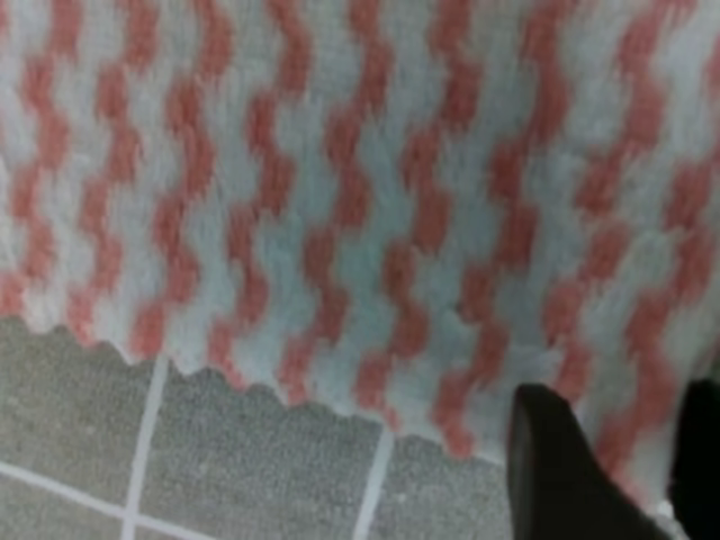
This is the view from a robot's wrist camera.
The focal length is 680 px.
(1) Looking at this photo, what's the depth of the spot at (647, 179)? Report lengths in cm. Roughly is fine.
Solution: Somewhere near 11 centimeters.
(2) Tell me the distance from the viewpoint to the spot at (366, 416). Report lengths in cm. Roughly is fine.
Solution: Around 14 centimeters.
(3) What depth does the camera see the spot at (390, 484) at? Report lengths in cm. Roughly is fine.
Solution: Looks like 14 centimeters.
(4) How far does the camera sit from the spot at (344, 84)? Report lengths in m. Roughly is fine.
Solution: Looks like 0.12 meters.
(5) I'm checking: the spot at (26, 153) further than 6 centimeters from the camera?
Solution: Yes.
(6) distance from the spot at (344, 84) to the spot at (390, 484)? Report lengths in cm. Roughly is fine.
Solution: Around 8 centimeters.
